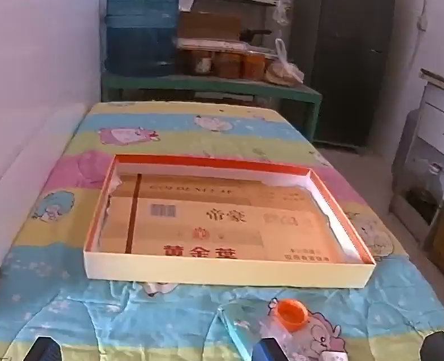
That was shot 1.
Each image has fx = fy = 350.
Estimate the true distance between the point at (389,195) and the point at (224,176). approximately 172.3 cm
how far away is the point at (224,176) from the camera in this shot approximately 52.9 cm
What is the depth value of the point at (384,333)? approximately 30.2 cm
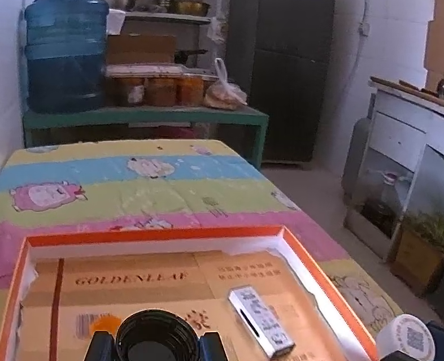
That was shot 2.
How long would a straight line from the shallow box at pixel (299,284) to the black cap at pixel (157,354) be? approximately 28.1 cm
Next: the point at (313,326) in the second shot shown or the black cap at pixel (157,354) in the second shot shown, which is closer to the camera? the black cap at pixel (157,354) in the second shot shown
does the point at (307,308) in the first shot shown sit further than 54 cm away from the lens no
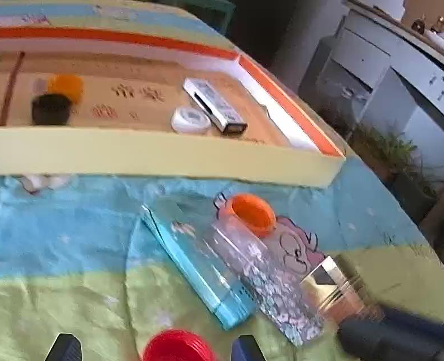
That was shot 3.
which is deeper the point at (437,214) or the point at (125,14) the point at (437,214)
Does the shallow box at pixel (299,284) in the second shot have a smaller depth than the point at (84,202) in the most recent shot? no
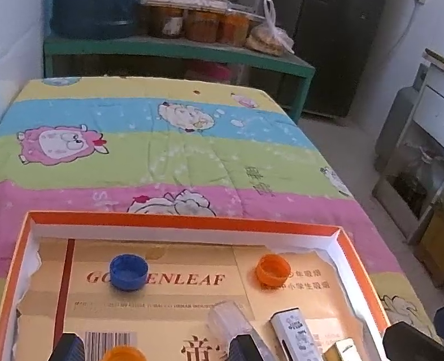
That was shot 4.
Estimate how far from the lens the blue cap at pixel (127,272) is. approximately 26.7 cm
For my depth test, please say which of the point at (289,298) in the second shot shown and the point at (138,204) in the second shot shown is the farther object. the point at (138,204) in the second shot shown
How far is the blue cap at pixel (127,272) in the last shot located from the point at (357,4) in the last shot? approximately 220.7 cm
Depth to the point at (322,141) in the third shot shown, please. approximately 31.1 cm
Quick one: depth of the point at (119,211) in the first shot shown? approximately 40.3 cm
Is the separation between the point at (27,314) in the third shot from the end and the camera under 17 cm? no
